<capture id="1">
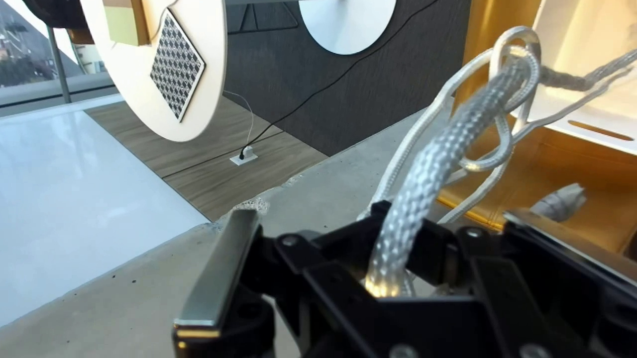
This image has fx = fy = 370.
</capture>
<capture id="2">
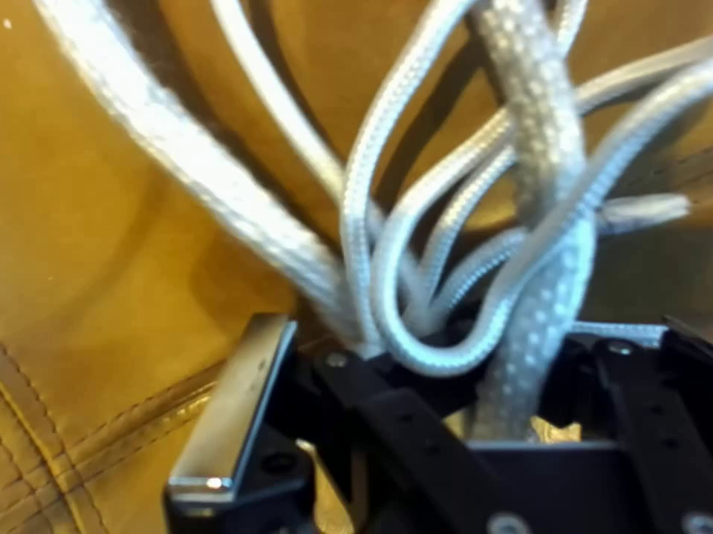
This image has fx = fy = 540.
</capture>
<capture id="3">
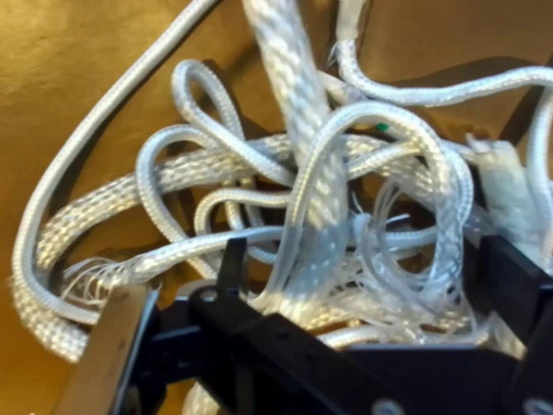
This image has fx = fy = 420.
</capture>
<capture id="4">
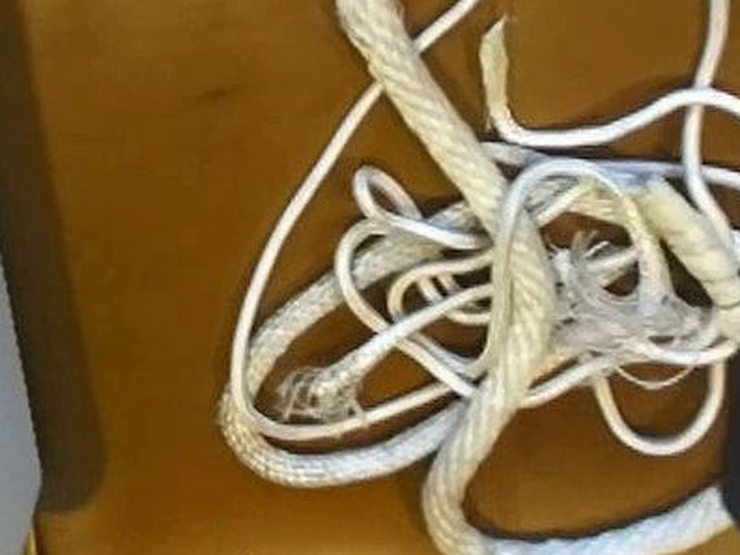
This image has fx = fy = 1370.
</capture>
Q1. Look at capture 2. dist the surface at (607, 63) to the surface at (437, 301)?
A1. around 0.07 m

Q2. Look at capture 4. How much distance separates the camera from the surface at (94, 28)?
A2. around 0.52 m

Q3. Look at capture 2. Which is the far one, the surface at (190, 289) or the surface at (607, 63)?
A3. the surface at (190, 289)

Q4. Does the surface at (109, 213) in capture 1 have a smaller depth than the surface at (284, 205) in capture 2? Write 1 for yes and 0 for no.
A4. 0

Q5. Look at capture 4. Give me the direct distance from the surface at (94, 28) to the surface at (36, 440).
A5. around 0.19 m

